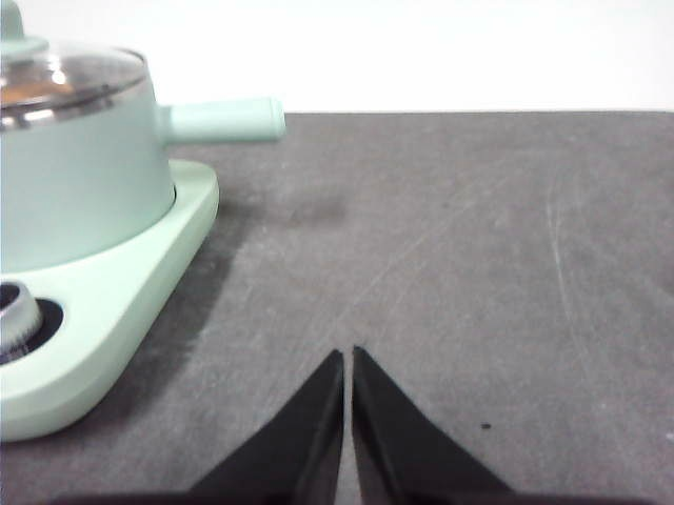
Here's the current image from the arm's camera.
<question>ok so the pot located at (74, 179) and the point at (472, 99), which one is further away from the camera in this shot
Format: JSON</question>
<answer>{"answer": "point at (472, 99)"}</answer>
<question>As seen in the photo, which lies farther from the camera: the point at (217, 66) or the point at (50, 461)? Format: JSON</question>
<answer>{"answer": "point at (217, 66)"}</answer>
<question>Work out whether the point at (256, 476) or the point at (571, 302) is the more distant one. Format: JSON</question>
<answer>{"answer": "point at (571, 302)"}</answer>
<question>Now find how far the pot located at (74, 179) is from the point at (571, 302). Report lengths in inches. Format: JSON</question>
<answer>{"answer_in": 12.5}</answer>
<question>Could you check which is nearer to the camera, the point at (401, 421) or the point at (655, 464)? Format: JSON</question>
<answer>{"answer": "point at (401, 421)"}</answer>
